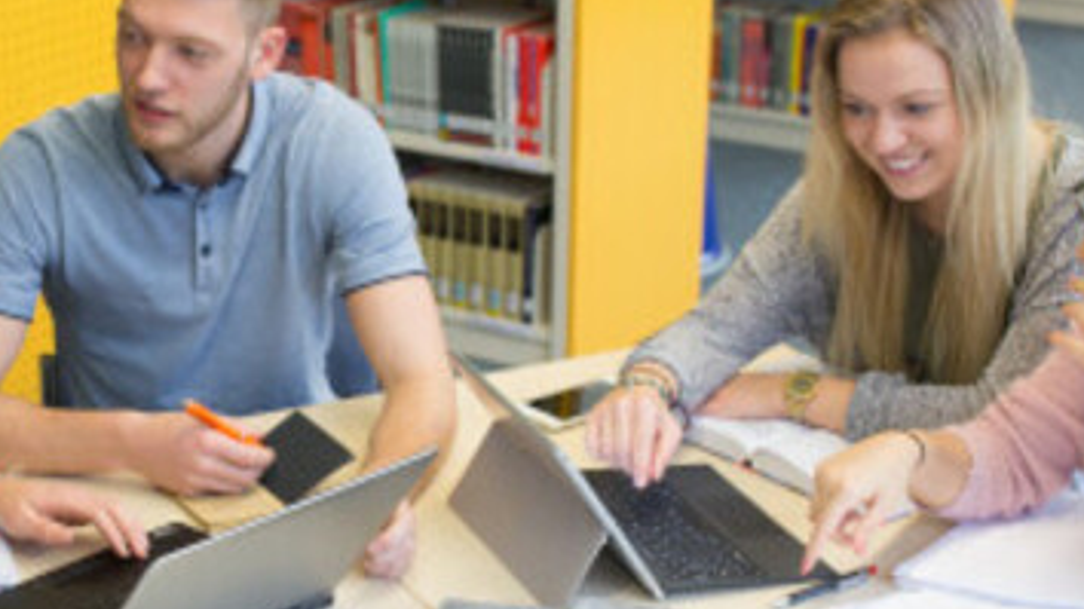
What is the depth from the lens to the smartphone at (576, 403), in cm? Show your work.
Opposite edges: (530, 410), (615, 385)
True span across the line of sight: about 10.1 cm
Span in pixels = sqrt((615 - 530)^2 + (410 - 385)^2) = 89 px
Focal length: about 2270 px
Depth = focal length * true span / span in pixels = 2270 * 10.1 / 89 = 257.6 cm
